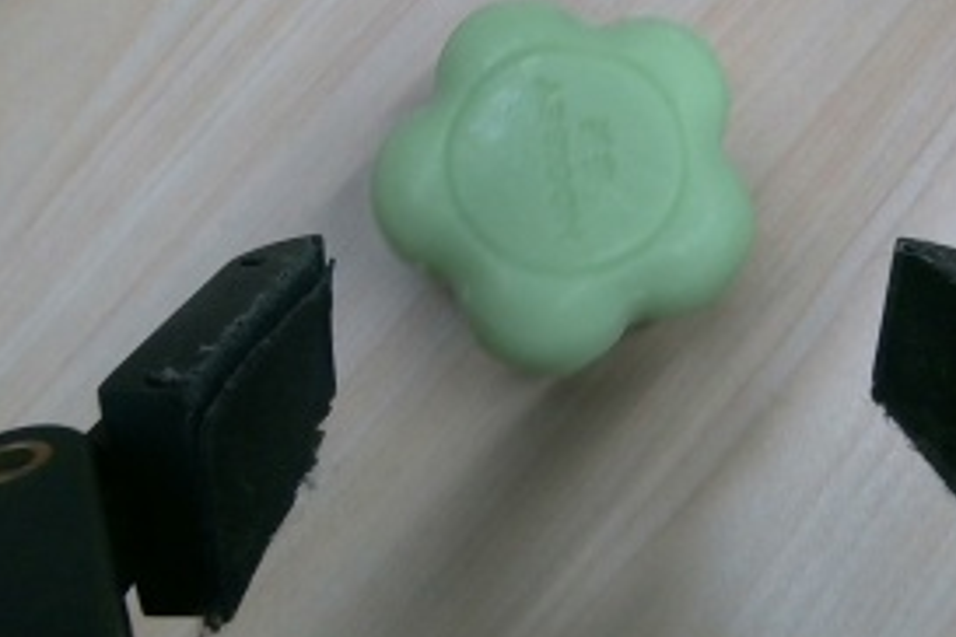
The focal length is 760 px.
[request] For a two-finger grasp, how wide is the green flower-shaped soap at pixel (562, 197), in cm?
[reply] 6.1
[request] I'd like the distance from the camera to the green flower-shaped soap at pixel (562, 197). Give it in cm.
[reply] 12.0
